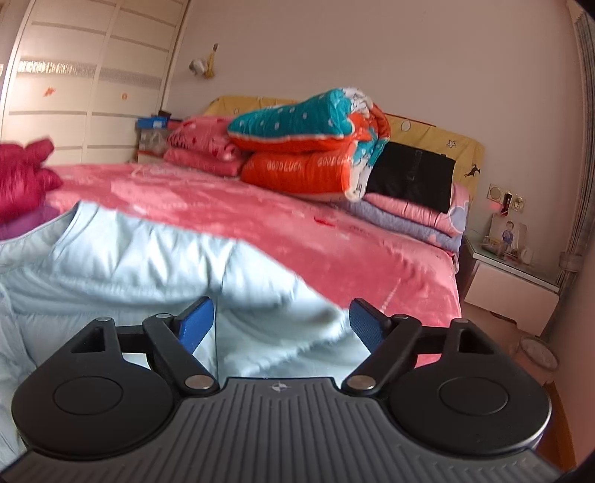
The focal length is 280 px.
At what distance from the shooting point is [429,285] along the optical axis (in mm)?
613

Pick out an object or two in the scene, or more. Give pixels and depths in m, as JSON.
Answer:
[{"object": "white bedside table", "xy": [510, 282], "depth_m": 0.922}]

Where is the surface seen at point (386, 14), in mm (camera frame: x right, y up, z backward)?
(630, 1496, -1272)

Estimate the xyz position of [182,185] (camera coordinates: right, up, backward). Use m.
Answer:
(-0.414, 0.235, -1.021)

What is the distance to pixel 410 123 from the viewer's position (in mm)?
1359

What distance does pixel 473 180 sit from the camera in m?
1.196

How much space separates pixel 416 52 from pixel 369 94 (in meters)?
0.425

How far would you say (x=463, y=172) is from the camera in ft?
3.962

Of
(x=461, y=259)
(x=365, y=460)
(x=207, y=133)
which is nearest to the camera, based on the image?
(x=365, y=460)

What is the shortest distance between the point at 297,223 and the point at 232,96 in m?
1.581

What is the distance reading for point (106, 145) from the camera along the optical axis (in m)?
1.982

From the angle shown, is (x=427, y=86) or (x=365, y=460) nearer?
(x=365, y=460)

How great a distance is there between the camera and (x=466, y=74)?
1153mm

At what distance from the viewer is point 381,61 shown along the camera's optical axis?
1387mm

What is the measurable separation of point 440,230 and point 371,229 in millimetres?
298

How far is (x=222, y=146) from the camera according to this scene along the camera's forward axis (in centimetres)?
136.4

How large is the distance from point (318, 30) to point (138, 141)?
6.087ft

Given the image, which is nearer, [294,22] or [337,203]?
[337,203]
